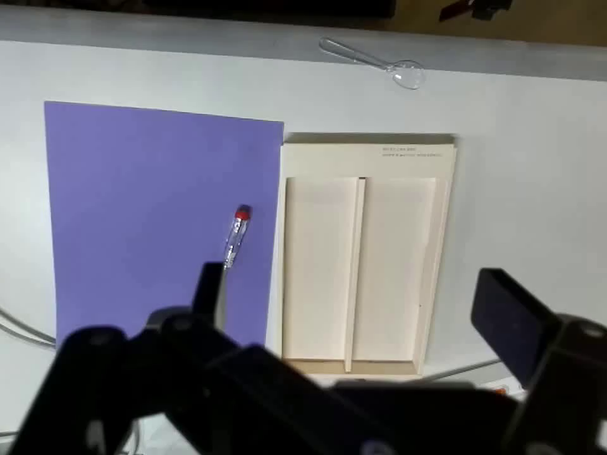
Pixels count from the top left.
- Is the camera more than 300 millimetres away from the screwdriver at (236,242)? True or false?
- True.
- Is the camera more than 300 millimetres away from the purple mat at (143,189)? True or false?
- True.
- Is the camera more than 1300 millimetres away from the spot at (442,322)? True or false?
- False.
